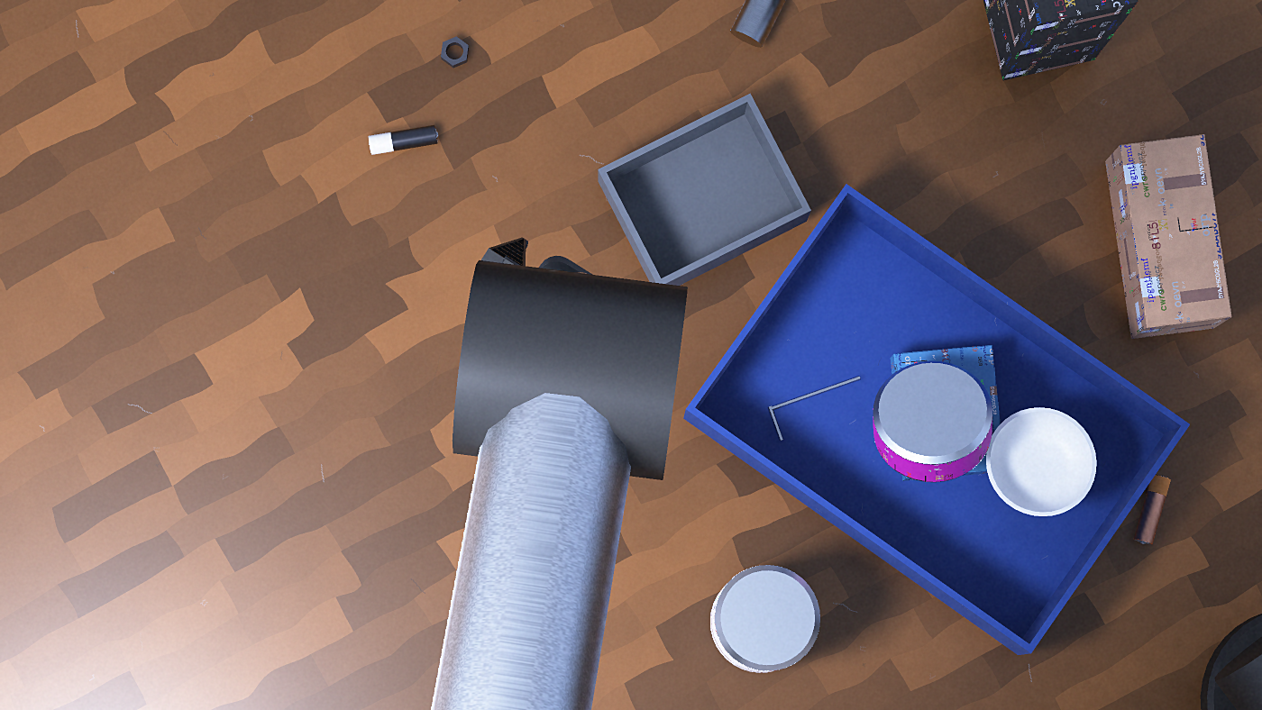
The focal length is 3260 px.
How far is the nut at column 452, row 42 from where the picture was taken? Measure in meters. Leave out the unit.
2.42
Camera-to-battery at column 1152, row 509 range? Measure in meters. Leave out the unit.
2.39
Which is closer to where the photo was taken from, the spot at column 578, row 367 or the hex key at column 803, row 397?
spot at column 578, row 367
